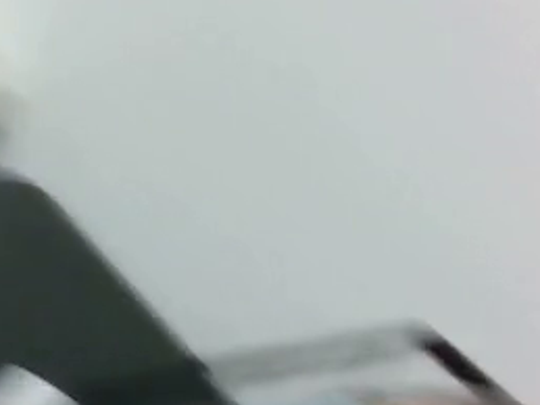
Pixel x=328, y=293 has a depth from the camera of 82 cm.
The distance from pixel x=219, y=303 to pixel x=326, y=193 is 12 cm.
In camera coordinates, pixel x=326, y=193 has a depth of 82 cm.
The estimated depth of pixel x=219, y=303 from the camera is 87 cm.
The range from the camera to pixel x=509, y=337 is 75 cm.
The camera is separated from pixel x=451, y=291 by 77 cm.
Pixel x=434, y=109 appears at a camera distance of 77 cm.
